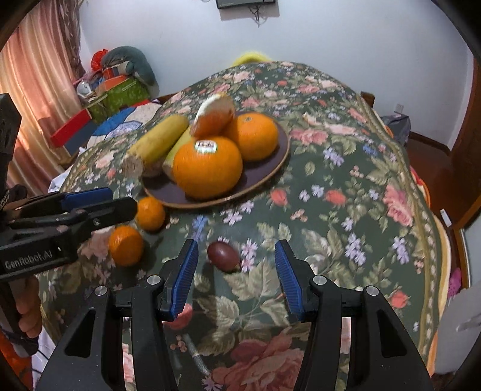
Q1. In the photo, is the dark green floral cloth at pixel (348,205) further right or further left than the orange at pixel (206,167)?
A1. right

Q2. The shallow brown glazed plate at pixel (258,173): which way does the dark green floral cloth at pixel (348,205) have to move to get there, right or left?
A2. left

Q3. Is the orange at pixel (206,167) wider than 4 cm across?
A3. yes

